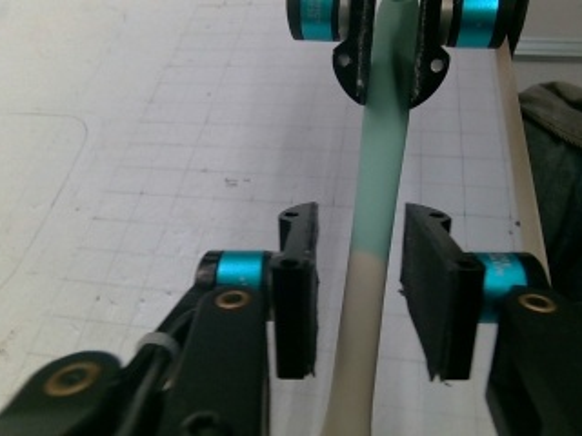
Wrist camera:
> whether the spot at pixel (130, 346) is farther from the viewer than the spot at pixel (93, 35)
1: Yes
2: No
2
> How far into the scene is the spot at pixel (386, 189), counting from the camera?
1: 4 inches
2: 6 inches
1
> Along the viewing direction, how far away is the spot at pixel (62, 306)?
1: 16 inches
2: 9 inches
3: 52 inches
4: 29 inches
2
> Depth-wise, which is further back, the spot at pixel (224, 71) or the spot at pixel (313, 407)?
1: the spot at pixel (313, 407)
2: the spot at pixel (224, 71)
2
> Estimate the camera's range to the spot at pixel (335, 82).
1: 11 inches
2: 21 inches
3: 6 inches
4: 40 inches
1
